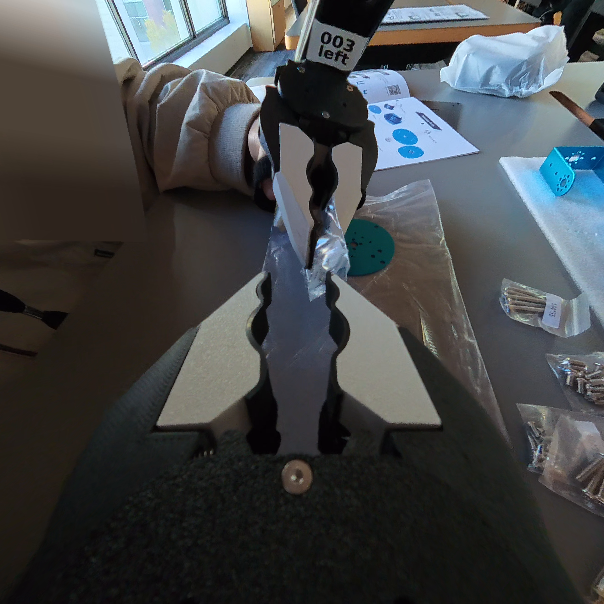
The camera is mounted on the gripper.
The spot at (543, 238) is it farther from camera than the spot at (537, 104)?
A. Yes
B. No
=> B
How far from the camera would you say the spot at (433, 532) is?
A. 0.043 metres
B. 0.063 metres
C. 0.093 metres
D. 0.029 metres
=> A
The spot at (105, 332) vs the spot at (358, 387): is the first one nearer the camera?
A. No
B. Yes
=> A
